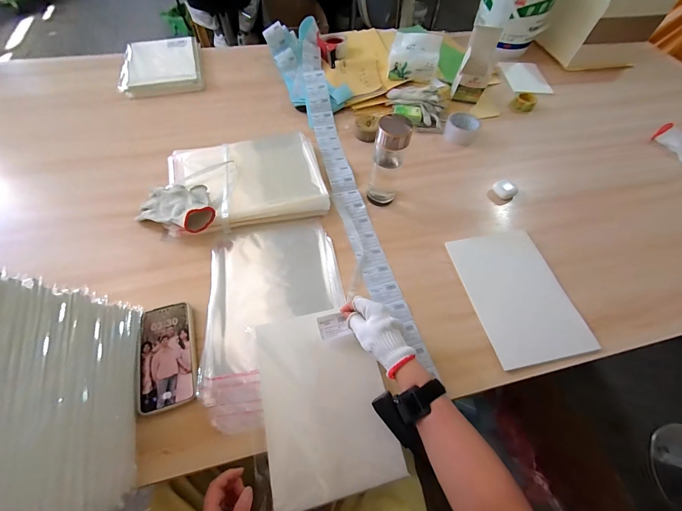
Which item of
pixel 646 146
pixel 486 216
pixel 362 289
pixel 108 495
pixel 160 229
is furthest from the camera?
pixel 646 146

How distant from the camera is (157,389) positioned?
1.433ft

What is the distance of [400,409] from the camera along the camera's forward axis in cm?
39.4

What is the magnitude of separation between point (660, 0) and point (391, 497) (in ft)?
5.024

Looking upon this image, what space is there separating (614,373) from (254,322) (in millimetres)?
1499

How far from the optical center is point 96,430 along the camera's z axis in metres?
0.350

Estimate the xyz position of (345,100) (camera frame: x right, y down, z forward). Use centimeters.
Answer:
(1.4, -44.5, 83.1)

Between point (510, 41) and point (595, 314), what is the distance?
1.010m

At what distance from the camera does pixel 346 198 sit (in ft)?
2.172

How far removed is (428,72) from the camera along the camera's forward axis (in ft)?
2.845

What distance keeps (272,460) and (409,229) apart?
1.603 ft

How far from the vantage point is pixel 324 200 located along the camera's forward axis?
0.631m

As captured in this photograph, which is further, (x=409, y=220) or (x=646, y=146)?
(x=646, y=146)

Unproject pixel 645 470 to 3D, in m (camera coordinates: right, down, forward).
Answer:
(1.177, 0.832, 1.115)

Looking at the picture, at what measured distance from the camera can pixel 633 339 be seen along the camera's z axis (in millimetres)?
511

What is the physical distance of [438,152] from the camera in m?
0.765

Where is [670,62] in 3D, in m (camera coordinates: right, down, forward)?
(1.277, -0.748, 1.118)

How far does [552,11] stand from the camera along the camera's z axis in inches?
39.53

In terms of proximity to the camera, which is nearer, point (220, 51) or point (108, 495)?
point (108, 495)

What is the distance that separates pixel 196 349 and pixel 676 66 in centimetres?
187.9

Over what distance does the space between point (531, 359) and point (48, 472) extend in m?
0.711

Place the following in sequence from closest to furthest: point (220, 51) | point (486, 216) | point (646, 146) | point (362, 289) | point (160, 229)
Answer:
1. point (362, 289)
2. point (160, 229)
3. point (486, 216)
4. point (646, 146)
5. point (220, 51)
